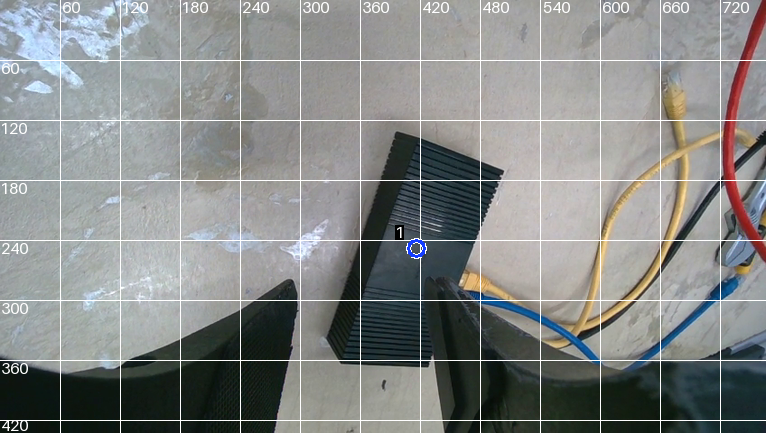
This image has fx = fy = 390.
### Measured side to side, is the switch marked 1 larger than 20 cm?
No

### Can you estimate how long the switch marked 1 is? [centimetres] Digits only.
13.7

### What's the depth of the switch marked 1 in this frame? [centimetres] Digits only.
22.9

